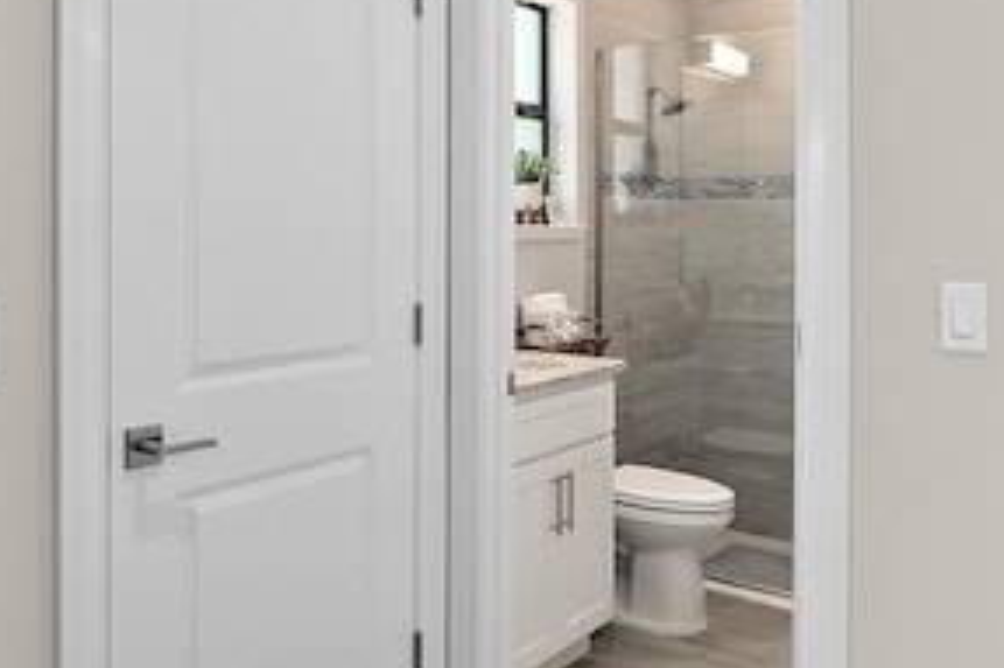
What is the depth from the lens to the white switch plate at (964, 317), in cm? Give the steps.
Edges: (964, 281), (964, 353)
Physical span across the view ≈ 11.8 cm
Span in the image = 353 − 281 = 72 px
Focal length ≈ 1020 px
Depth = focal length × physical span ÷ span in the image = 1020 × 11.8 ÷ 72 = 167.2 cm
